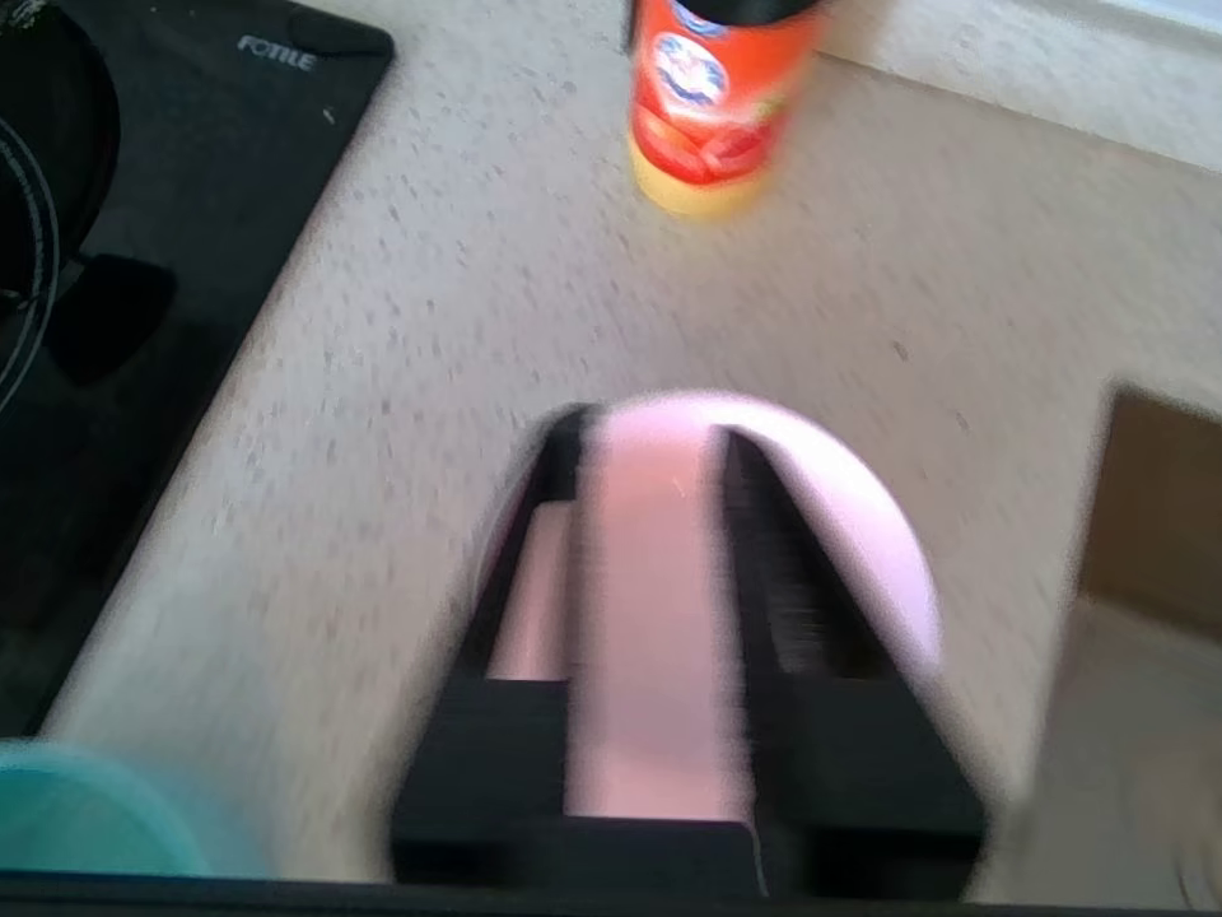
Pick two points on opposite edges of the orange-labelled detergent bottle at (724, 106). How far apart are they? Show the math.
True size ≈ 5.1 cm
Opposite edges: (631, 104), (788, 109)
Size in pixels = sqrt((788 - 631)^2 + (109 - 104)^2) = 157 px
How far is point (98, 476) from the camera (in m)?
0.259
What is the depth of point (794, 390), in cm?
28.2
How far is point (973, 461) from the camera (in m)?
0.276
